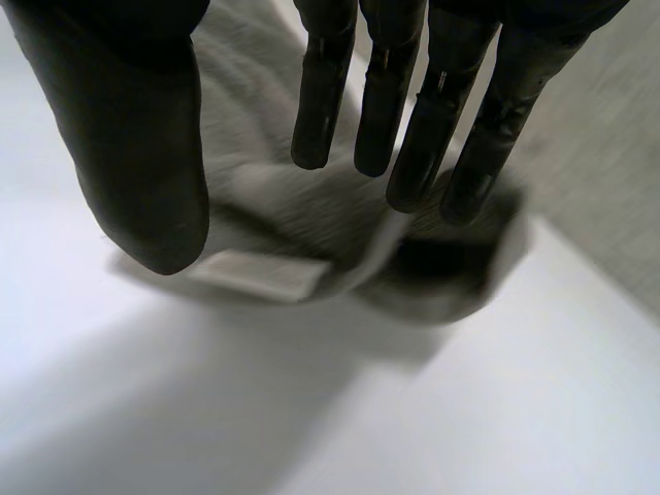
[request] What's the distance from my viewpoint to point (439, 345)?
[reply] around 38.0 centimetres
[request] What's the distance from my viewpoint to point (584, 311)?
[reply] around 50.8 centimetres
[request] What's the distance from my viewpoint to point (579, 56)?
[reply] around 54.8 centimetres
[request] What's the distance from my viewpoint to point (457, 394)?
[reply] around 35.5 centimetres
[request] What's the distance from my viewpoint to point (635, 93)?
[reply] around 52.2 centimetres
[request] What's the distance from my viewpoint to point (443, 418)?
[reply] around 33.6 centimetres
